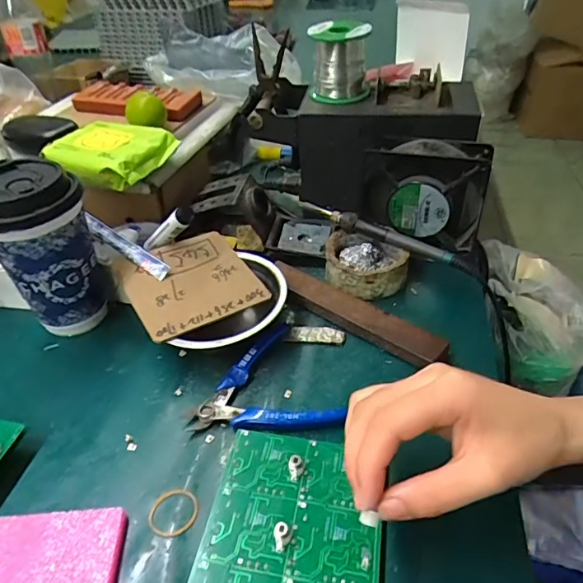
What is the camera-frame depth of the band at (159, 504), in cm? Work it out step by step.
Edges: (148, 513), (198, 513)
Physical size across the view ~ 3.2 cm
Apparent size = 198 - 148 = 50 px
Focal length ~ 470 px
Depth = focal length * physical size / apparent size = 470 * 3.2 / 50 = 30.1 cm
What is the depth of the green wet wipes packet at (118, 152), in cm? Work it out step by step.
Edges: (43, 148), (164, 163)
Physical size across the view ~ 12.5 cm
Apparent size = sqrt((164 - 43)**2 + (163 - 148)**2) = 122 px
Depth = focal length * physical size / apparent size = 470 * 12.5 / 122 = 48.2 cm
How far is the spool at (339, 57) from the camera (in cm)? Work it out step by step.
Edges: (340, 20), (340, 104)
Physical size across the view ~ 8.9 cm
Apparent size = 104 - 20 = 84 px
Depth = focal length * physical size / apparent size = 470 * 8.9 / 84 = 49.8 cm
